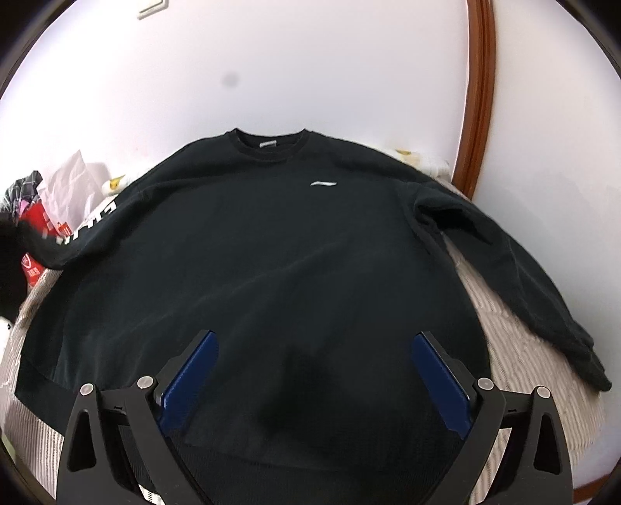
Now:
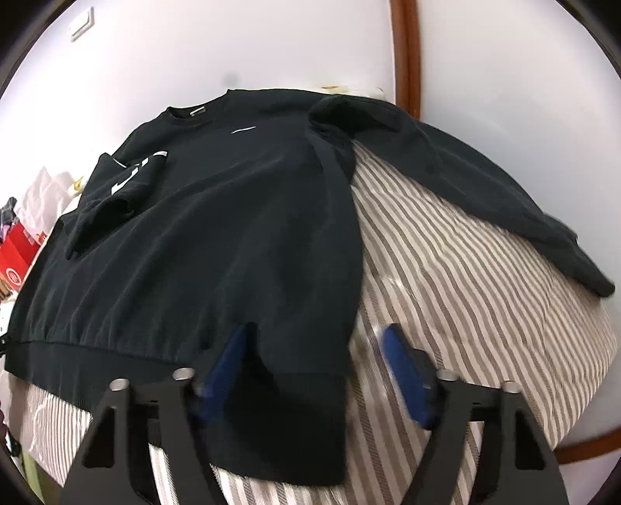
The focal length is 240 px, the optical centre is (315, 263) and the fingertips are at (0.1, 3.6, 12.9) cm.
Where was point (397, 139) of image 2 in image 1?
[490, 252]
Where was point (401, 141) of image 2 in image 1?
[494, 256]
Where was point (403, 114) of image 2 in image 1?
[497, 227]
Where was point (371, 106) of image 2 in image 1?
[477, 217]
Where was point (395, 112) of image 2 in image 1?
[495, 228]
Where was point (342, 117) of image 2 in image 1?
[446, 216]
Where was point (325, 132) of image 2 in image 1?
[426, 225]
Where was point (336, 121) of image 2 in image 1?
[437, 216]
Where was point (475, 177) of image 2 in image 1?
[540, 298]
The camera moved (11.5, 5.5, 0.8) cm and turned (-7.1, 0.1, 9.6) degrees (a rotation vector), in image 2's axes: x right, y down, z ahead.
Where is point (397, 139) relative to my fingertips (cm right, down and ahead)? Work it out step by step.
In image 1: (490, 252)
Lens distortion: too large to triangulate
Estimated depth ≈ 22.6 cm
Right of the camera ≈ 8.9 cm
Down from the camera ≈ -13.6 cm
From the fingertips = (right, down, depth) − fingertips = (8.9, -13.6, 22.6) − (0.1, 3.6, 12.9) = (8.8, -17.2, 9.7) cm
If I closed now, would that point be between the fingertips? no
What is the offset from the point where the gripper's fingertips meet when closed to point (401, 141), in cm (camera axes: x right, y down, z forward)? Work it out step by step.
In image 1: (494, 256)
Lens distortion: too large to triangulate
Estimated depth ≈ 22.3 cm
Right of the camera ≈ 9.3 cm
Down from the camera ≈ -13.2 cm
From the fingertips = (right, down, depth) − fingertips = (9.3, -13.2, 22.3) − (0.1, 3.6, 12.9) = (9.2, -16.8, 9.4) cm
If I closed now, would that point be between the fingertips? no
